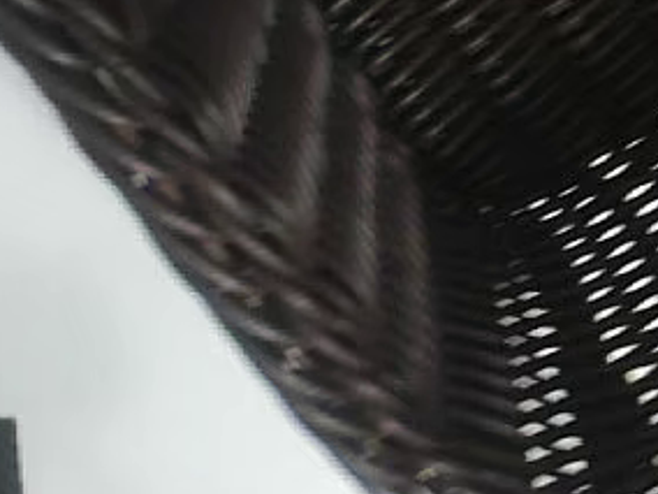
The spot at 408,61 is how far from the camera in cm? 26.5 centimetres
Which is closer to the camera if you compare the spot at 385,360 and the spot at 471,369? the spot at 385,360
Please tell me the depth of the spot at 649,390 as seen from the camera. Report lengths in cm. 23.6 centimetres
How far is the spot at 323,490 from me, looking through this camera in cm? 31.9 centimetres
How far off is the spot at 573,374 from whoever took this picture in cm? 24.2 centimetres
